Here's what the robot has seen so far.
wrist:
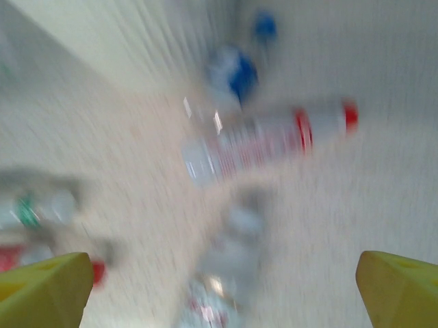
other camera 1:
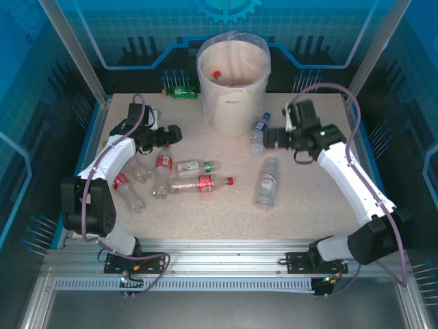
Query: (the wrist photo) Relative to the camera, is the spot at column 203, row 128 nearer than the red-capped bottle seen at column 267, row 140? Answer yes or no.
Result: no
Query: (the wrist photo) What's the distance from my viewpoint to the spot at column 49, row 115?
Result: 38.6 cm
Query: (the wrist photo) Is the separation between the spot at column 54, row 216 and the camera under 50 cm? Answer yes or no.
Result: yes
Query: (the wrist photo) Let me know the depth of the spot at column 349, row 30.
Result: 35.4 cm
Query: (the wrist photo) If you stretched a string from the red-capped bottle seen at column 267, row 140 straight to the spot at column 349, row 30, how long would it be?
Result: 21.1 cm
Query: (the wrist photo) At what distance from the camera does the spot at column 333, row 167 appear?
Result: 32.0 cm
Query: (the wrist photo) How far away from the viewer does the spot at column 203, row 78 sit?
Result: 32.7 cm
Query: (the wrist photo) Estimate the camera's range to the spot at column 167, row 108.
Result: 36.4 cm
